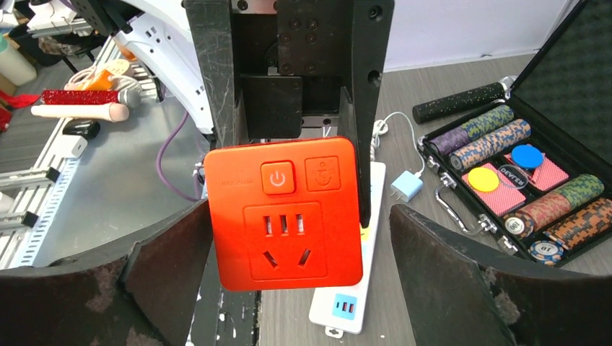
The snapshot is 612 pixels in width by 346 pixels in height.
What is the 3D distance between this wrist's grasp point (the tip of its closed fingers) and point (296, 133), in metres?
0.081

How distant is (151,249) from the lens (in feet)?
0.299

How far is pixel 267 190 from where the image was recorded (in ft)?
0.385

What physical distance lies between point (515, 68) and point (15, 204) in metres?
1.194

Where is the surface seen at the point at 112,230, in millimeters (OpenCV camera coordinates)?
(-399, 115, 633)

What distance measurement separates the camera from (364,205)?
0.546 feet

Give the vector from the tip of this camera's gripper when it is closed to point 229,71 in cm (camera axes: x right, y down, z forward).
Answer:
(-3.7, -6.9, 1.1)

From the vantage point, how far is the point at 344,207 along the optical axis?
4.62 inches

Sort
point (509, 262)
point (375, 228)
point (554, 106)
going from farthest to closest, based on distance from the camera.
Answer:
point (554, 106) > point (375, 228) > point (509, 262)

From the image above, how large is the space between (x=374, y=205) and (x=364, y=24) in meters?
0.421

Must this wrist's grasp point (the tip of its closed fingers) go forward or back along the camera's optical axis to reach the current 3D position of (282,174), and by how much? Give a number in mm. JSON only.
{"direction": "back", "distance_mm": 33}

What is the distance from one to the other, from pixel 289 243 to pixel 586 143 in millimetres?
648

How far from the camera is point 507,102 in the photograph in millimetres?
618

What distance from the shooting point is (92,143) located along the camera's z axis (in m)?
0.784

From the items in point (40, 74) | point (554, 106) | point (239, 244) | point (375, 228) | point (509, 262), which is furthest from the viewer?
point (40, 74)

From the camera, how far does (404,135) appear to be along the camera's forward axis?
660mm

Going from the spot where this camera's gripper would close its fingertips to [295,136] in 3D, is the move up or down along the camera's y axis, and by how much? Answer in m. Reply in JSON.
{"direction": "up", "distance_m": 0.043}

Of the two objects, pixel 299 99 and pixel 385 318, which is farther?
pixel 385 318

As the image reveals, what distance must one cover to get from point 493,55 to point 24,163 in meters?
2.748

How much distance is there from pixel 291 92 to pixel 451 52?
2.533 feet

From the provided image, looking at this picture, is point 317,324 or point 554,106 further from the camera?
point 554,106

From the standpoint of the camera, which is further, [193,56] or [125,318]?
[193,56]

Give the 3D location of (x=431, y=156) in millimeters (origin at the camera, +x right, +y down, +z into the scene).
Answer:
(230, -33, 578)

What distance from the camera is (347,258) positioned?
120mm

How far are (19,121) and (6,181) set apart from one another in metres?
2.273

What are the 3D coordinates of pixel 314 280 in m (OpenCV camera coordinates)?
(0.003, 0.041, 0.121)

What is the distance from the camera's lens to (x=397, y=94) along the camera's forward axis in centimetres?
72.7
